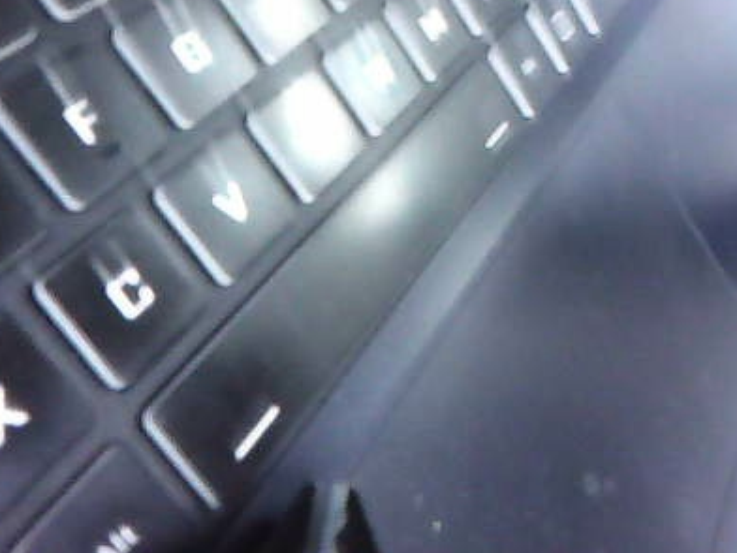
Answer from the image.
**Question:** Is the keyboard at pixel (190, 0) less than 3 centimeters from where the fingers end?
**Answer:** No

